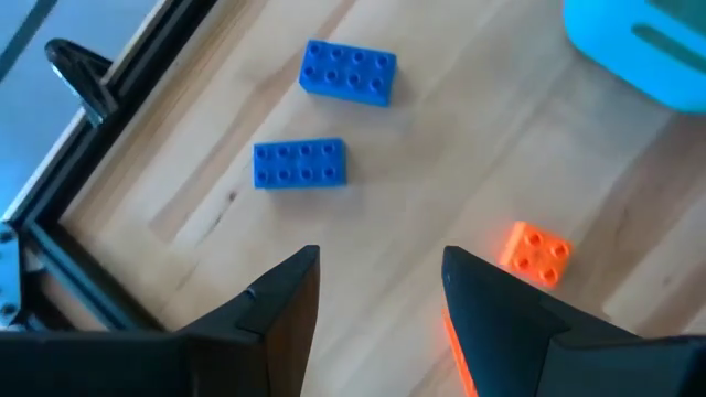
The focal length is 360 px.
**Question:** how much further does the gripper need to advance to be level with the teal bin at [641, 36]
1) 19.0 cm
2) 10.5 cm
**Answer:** 2) 10.5 cm

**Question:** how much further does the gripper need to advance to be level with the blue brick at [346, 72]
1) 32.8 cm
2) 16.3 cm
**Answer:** 2) 16.3 cm

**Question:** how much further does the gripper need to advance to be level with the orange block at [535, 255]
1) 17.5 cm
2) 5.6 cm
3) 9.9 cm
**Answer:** 3) 9.9 cm

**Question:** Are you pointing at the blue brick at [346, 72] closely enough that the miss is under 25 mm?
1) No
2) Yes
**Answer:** 1) No

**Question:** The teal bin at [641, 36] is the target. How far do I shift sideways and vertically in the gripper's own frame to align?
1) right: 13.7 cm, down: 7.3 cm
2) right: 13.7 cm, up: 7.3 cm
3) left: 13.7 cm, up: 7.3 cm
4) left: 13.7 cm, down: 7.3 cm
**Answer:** 2) right: 13.7 cm, up: 7.3 cm

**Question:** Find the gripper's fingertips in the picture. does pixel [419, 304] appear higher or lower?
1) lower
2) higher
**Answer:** 1) lower

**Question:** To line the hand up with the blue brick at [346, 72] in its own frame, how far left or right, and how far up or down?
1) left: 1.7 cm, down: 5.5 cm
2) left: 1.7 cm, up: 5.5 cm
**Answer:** 2) left: 1.7 cm, up: 5.5 cm

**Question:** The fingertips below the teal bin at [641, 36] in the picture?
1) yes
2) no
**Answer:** 1) yes

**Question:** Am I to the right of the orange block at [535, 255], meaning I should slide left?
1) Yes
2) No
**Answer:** 2) No

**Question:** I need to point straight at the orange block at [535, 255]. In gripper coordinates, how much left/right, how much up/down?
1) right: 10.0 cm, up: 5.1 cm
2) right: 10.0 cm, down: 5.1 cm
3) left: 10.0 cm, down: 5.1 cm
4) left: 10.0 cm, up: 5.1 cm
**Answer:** 2) right: 10.0 cm, down: 5.1 cm

